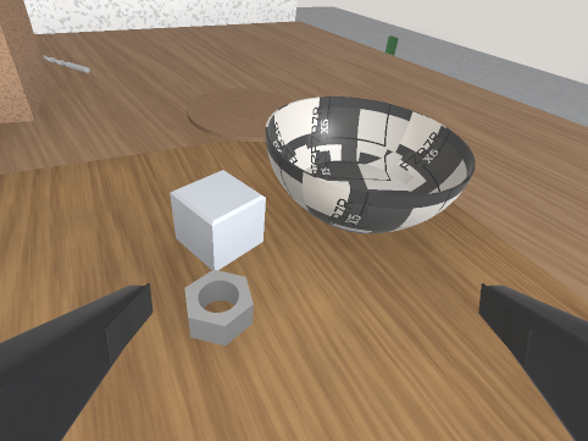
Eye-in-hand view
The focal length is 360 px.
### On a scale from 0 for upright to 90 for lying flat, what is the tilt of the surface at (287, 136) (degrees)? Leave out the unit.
24

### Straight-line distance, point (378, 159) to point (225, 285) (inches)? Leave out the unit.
6

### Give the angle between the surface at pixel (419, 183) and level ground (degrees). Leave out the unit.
48

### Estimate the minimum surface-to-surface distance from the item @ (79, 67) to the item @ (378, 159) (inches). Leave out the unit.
10

